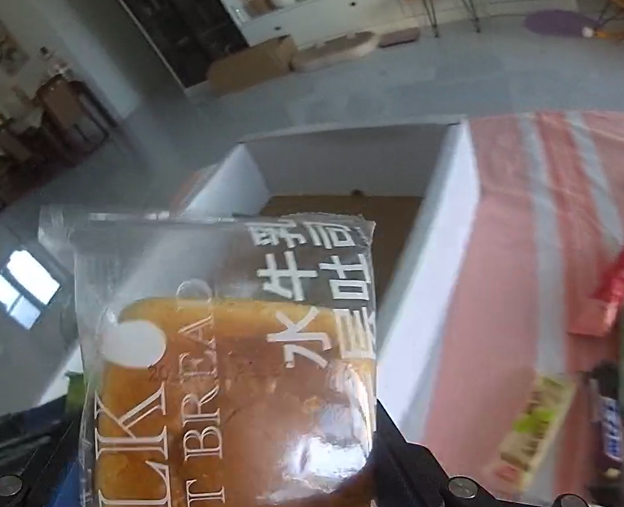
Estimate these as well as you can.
From the camera, how far is the spot at column 426, row 29? Reply in plain English.
The spot at column 426, row 29 has a depth from the camera of 2351 millimetres.
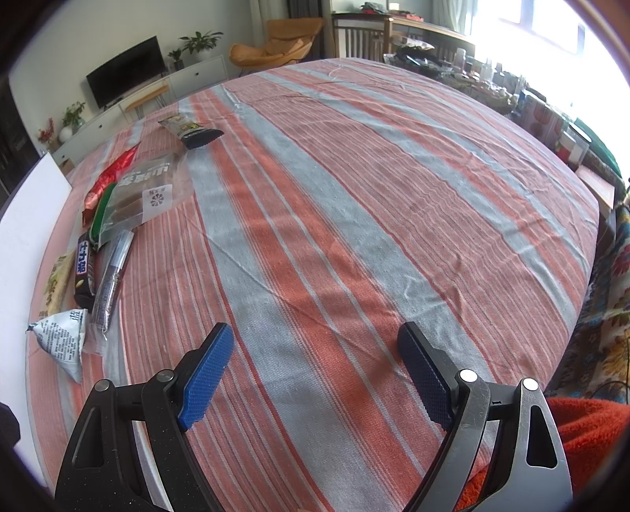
From the camera, how far is the spot at column 273, row 217? Reply in plain English.
The spot at column 273, row 217 has a depth from the camera of 167 millimetres.
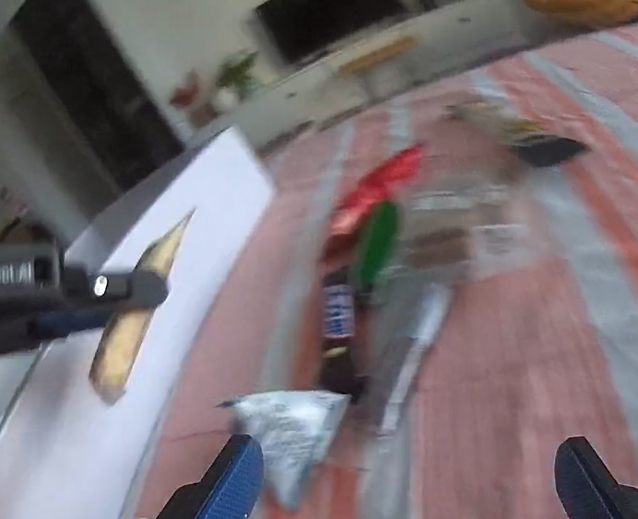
From the camera, how far is the spot at column 198, row 393? Reply in plain English.
The spot at column 198, row 393 has a depth from the camera of 292 millimetres.
